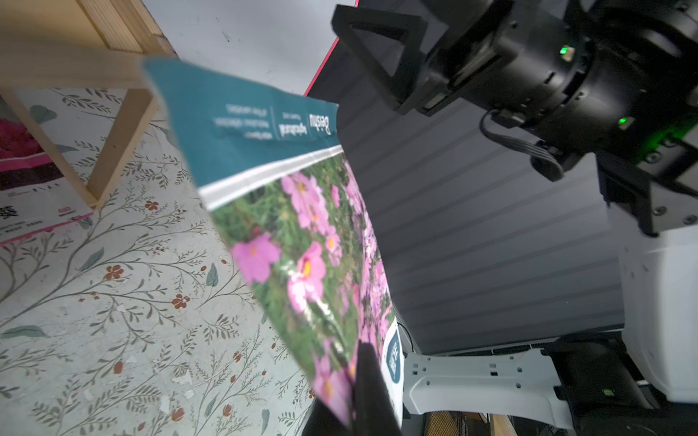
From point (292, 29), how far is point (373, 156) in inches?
11.35

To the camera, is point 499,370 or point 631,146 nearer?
point 631,146

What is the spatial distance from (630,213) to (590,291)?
449 mm

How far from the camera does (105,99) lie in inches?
12.80

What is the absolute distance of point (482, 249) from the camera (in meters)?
0.56

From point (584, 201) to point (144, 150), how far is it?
29.06 inches

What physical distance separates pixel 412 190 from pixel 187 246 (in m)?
0.46

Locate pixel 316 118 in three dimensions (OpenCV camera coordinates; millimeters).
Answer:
(-14, -41, 109)

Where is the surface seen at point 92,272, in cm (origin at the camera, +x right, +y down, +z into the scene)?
(-27.3, 5.4, 26.0)

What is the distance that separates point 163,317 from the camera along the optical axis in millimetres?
293

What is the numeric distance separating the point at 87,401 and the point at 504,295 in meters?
0.70

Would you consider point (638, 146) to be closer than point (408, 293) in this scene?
Yes

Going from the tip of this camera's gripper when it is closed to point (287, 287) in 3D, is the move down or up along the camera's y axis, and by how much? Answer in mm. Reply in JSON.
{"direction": "up", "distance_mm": 33}

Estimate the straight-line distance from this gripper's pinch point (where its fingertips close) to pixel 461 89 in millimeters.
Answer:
163

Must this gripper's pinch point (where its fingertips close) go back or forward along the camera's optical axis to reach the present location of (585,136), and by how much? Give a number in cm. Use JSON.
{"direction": "forward", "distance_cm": 7.0}

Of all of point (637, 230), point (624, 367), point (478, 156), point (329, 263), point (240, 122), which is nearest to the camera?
point (240, 122)

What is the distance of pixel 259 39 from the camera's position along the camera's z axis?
39.6 centimetres

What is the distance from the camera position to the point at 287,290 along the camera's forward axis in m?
0.07

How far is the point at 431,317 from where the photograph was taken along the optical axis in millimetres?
679

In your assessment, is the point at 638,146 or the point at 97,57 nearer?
the point at 97,57

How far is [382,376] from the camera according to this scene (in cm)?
7.6

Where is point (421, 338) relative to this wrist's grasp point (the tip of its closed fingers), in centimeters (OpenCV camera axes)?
(21.2, 28.0, 62.3)

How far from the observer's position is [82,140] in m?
0.29

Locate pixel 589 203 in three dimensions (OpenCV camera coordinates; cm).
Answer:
(44.9, -2.5, 45.6)

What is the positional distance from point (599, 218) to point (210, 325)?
2.233ft

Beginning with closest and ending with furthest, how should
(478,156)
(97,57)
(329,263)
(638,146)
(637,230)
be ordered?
1. (329,263)
2. (97,57)
3. (638,146)
4. (637,230)
5. (478,156)

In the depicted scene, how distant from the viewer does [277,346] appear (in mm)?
391
